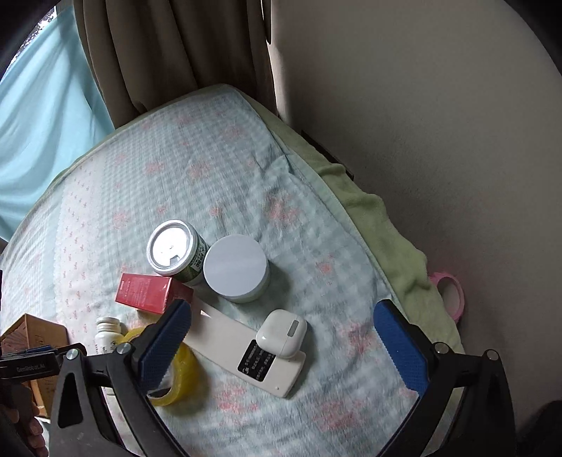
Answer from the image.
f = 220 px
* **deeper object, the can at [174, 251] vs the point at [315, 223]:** The point at [315, 223].
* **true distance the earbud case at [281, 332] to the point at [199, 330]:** 9.0 cm.
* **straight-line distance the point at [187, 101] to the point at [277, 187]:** 41.4 cm.
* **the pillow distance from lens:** Not in frame.
